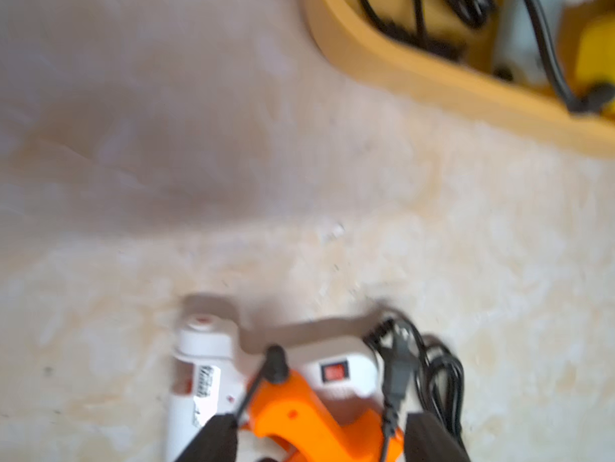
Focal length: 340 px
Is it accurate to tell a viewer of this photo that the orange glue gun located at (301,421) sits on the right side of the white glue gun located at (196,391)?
Yes
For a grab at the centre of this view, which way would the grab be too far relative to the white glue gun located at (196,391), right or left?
Right
